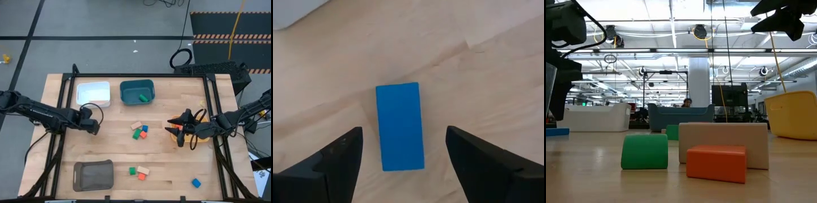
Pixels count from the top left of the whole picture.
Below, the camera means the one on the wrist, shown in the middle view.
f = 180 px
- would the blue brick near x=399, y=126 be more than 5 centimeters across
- nope
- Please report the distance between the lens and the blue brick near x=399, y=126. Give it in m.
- ~0.121 meters
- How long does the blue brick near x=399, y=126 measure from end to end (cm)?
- ~5.7 centimeters
